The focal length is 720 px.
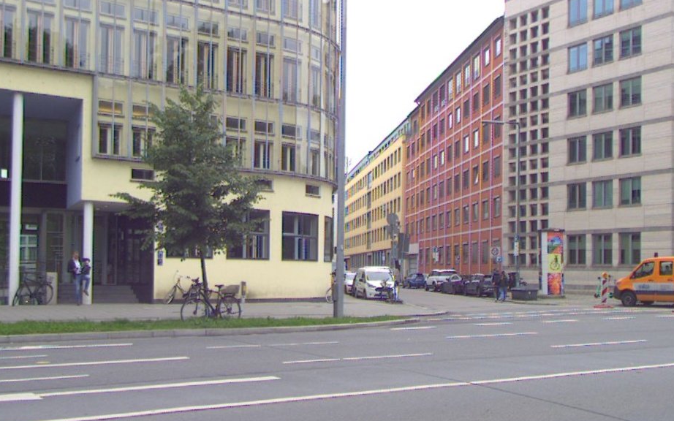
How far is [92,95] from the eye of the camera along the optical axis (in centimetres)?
2455

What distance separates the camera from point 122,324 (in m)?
14.9

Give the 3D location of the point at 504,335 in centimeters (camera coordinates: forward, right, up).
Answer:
(1510, 339, -247)

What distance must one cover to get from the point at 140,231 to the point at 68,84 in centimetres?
1035

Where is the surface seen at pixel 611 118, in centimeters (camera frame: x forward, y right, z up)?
(4839, 1735, 556)

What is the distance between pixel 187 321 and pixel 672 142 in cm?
3843

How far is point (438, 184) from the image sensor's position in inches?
2849

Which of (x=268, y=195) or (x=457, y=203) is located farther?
(x=457, y=203)

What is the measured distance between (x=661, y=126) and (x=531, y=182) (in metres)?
9.84

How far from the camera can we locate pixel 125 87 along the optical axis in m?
25.5

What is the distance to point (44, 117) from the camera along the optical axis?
28750 millimetres

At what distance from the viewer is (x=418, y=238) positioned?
80162mm

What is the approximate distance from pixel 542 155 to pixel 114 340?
44822 mm

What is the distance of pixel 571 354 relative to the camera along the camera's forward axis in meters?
11.4

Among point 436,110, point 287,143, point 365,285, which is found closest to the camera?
point 287,143

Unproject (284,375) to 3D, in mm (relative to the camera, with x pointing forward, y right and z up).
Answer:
(8300, -632, -1851)

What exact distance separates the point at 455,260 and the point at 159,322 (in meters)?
53.1

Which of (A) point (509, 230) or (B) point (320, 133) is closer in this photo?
(B) point (320, 133)

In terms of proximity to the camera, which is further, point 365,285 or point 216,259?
point 365,285

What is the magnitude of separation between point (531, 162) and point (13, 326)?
47084 millimetres

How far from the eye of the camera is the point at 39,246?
27572 mm

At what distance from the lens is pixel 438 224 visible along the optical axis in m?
72.6

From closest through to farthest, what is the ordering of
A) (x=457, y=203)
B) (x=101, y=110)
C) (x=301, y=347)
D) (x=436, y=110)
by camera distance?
1. (x=301, y=347)
2. (x=101, y=110)
3. (x=457, y=203)
4. (x=436, y=110)
